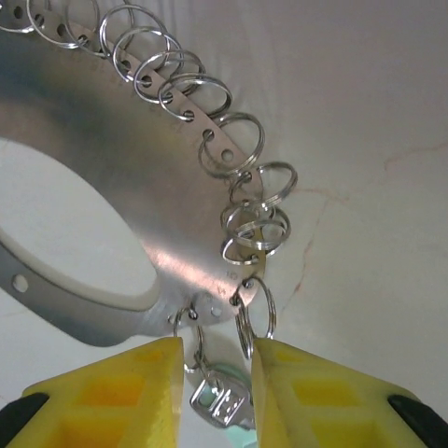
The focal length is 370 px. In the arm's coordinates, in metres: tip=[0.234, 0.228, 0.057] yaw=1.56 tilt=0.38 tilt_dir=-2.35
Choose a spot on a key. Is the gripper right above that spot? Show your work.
Key: at (219, 403)
Where the gripper would land: (250, 291)
Offset right in the picture ≈ -0.011 m
Offset up in the picture ≈ -0.051 m
Picture right, in the arm's axes = (cos(yaw), sin(yaw)) = (cos(1.56), sin(1.56)) = (0.011, 1.000)
Picture up, in the arm's axes = (-sin(yaw), cos(yaw)) = (-1.000, 0.011)
Move = offset right × picture right + offset up × picture up = -0.011 × (0.011, 1.000) + (-0.051) × (-1.000, 0.011) = (0.051, -0.012) m
Target = tip + move = (0.234, 0.228) + (0.051, -0.012) = (0.285, 0.216) m
Length of the move = √(0.051² + (-0.012)²) = 0.052 m
Lined up (within 0.02 m)? 0.052 ≥ 0.02, so no
